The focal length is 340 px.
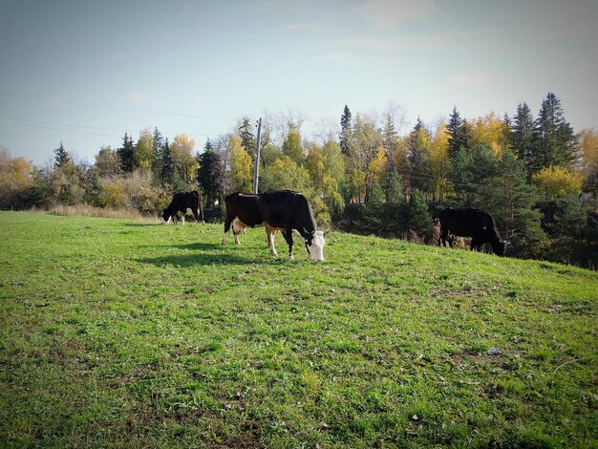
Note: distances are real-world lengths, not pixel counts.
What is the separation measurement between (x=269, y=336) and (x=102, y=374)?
3075 millimetres

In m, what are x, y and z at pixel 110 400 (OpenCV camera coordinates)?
(-2.84, 2.66, 5.12)

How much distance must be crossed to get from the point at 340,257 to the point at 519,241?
3475cm

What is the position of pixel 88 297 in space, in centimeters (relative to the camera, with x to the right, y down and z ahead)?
(-584, 203, 942)

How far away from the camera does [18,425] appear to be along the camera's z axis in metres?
4.60

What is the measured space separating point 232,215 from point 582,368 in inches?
528

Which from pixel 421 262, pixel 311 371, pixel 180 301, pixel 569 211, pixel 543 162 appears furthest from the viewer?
pixel 543 162

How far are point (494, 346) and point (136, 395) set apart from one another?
657 centimetres

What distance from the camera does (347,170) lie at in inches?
2635

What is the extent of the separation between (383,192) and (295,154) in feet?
56.7

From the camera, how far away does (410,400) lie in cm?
510

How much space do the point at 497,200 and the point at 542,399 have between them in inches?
1681

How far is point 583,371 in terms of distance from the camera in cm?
578

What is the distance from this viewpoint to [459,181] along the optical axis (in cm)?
5041

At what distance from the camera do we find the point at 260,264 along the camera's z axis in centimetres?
1319

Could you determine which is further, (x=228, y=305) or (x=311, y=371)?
(x=228, y=305)

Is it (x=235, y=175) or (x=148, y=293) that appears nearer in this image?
(x=148, y=293)

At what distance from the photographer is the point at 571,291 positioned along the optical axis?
1032cm

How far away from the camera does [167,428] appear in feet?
15.3

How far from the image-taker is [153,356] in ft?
20.7

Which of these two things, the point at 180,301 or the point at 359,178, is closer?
the point at 180,301

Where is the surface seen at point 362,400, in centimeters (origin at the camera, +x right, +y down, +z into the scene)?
(96, 267, 515)

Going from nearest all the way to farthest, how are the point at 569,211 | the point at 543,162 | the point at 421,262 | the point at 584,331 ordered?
the point at 584,331
the point at 421,262
the point at 569,211
the point at 543,162
